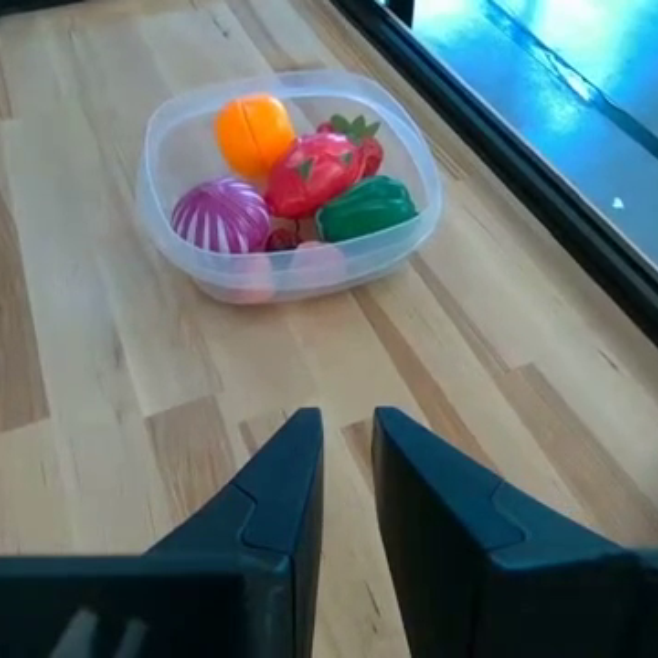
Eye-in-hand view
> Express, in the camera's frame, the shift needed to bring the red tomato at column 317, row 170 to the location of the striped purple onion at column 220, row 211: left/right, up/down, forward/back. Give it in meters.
left by 0.056, down by 0.025, back by 0.009
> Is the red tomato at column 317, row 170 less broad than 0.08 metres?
Yep.
